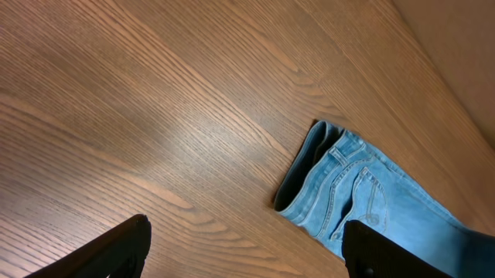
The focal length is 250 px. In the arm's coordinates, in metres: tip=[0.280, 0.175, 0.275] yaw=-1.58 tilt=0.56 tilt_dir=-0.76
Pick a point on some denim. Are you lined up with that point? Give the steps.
Denim: at (344, 185)
Where the gripper would land: (169, 152)
Offset right in the picture ~ 0.316 m
Offset up in the picture ~ -0.074 m
Picture right, in the arm's axes = (cos(yaw), sin(yaw)) = (cos(-1.58), sin(-1.58)) = (-0.009, -1.000)
Picture up, in the arm's axes = (-sin(yaw), cos(yaw)) = (1.000, -0.009)
Move = offset right * picture right + offset up * picture up = 0.316 * (-0.009, -1.000) + (-0.074) * (1.000, -0.009) = (-0.077, -0.315) m
Target = tip + move = (0.280, 0.175) + (-0.077, -0.315) = (0.203, -0.140) m
Distance to move = sqrt((-0.077)**2 + (-0.315)**2) = 0.324 m
Lined up (within 0.02 m)? 0.324 >= 0.02, so no
